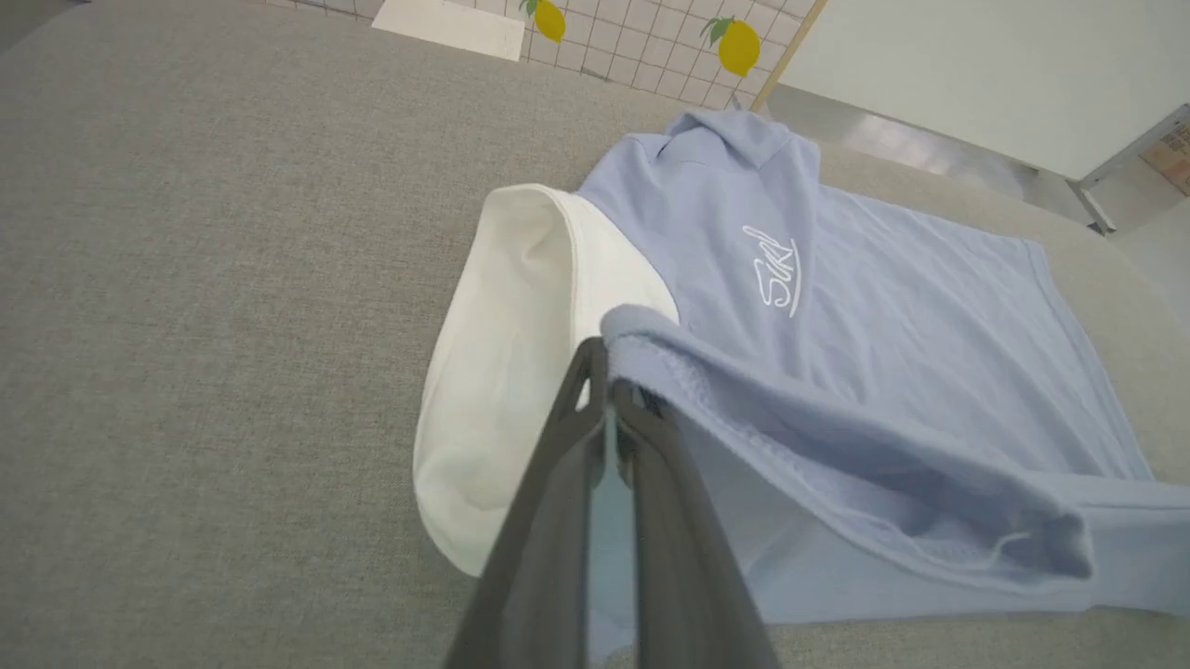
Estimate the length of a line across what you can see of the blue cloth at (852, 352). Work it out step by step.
Actual span ≈ 34.2 cm
Opposite edges: (704, 112), (1011, 611)
Span in the image = √((1011 - 704)² + (611 - 112)²) = 586 px
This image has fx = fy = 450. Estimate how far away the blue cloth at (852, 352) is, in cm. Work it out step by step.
Distance = focal length × actual span / span in the image = 450 × 34.2 / 586 = 26.3 cm
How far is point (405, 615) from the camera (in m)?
0.162
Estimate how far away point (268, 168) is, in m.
0.237
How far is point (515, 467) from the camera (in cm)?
17.2
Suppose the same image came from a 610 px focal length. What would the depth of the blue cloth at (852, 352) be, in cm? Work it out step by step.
Distance = focal length × actual span / span in the image = 610 × 34.2 / 586 = 35.6 cm
